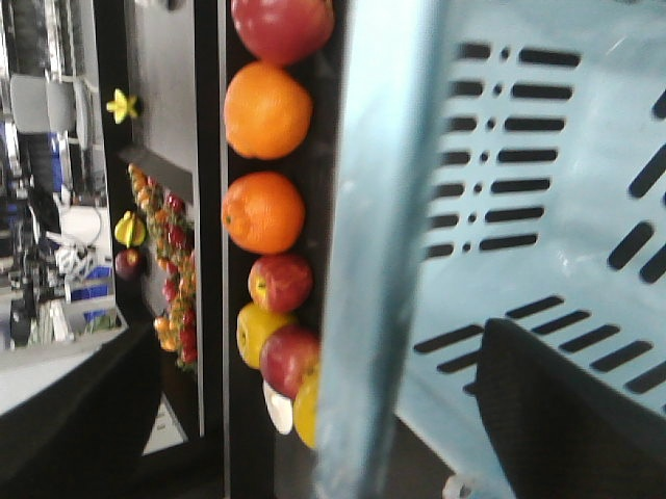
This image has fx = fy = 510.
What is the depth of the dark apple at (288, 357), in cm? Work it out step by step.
True size ~ 7.0 cm
Edges: (270, 384), (308, 329)
Size in the image = sqrt((308 - 270)**2 + (384 - 329)**2) = 67 px
Depth = focal length * true size / size in the image = 510 * 7.0 / 67 = 53.3 cm
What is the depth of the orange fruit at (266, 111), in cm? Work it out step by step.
True size ~ 9.3 cm
Edges: (255, 157), (278, 67)
Size in the image = sqrt((278 - 255)**2 + (157 - 67)**2) = 93 px
Depth = focal length * true size / size in the image = 510 * 9.3 / 93 = 51.0 cm
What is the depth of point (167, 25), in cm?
94.8
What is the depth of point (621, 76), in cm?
26.8
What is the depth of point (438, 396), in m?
0.210
